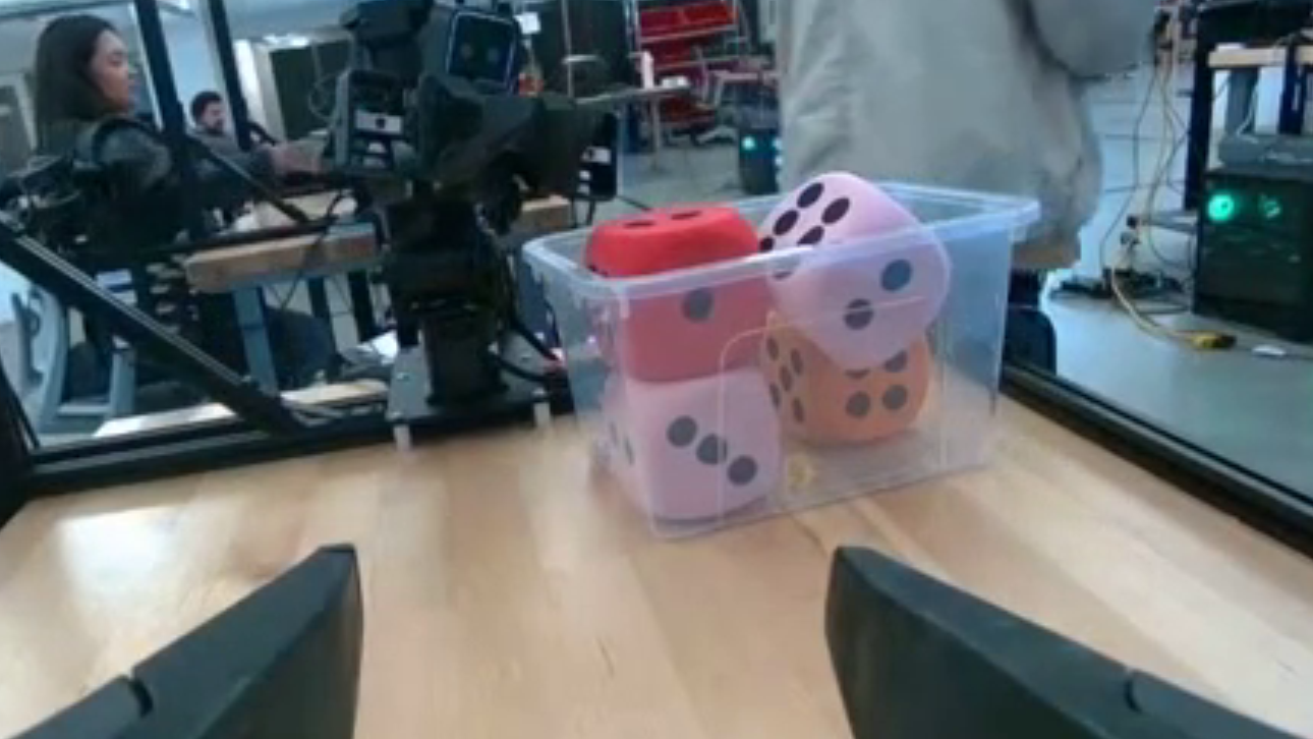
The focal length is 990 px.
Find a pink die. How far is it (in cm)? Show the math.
Location: (862, 294)
Edge pixels: (784, 201), (918, 335)
Span in the image = √((918 - 784)² + (335 - 201)²) = 190 px
Real span ≈ 10.3 cm
Depth = focal length × real span / span in the image = 990 × 10.3 / 190 = 53.7 cm
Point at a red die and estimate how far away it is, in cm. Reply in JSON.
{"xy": [679, 334], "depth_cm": 50.1}
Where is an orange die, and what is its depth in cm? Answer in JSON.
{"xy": [841, 407], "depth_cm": 53.8}
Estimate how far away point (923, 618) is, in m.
0.09
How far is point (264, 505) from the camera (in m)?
0.68
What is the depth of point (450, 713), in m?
0.42
